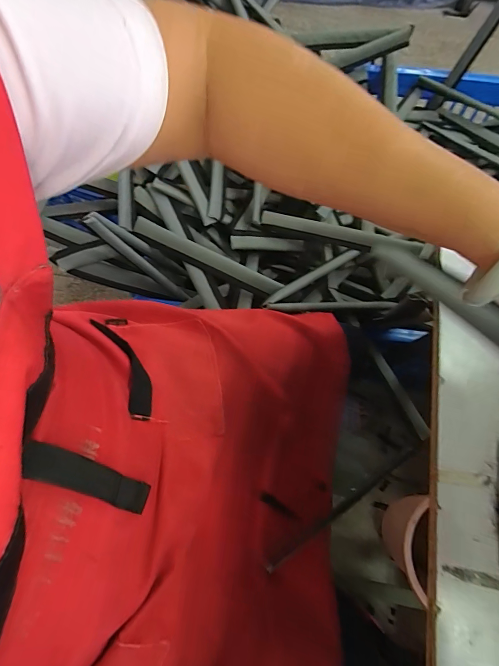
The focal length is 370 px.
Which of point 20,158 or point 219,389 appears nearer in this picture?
point 20,158

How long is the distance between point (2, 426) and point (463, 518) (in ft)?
1.053

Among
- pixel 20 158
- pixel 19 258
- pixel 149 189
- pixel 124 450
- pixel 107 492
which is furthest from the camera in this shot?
pixel 149 189

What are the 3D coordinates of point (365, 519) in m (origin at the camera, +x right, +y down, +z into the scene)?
(0.275, 0.444, 0.874)

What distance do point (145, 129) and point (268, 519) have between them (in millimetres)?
440

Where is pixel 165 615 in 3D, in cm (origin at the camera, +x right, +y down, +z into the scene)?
(-7.7, 25.8, 33.5)

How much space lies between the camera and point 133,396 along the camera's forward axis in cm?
35.6

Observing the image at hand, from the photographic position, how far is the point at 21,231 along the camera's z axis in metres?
0.204

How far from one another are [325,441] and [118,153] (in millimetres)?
425

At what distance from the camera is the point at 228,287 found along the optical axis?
662mm

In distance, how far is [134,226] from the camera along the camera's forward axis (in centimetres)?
57.7

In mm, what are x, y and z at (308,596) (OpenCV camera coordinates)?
(70, 312, 437)

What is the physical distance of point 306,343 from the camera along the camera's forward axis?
18.99 inches

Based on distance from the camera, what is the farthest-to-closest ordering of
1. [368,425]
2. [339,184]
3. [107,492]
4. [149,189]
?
[368,425] > [149,189] > [107,492] > [339,184]

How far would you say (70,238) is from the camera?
593 mm

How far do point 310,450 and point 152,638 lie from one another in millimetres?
267

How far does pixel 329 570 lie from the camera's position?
459 millimetres

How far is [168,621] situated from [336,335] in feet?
1.181

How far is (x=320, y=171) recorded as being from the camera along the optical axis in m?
0.234

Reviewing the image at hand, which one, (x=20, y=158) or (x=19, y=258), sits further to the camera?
(x=19, y=258)

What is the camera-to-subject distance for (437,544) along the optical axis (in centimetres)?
27.6

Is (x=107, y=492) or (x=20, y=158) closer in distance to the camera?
(x=20, y=158)

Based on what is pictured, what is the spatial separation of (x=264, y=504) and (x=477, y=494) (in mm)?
257
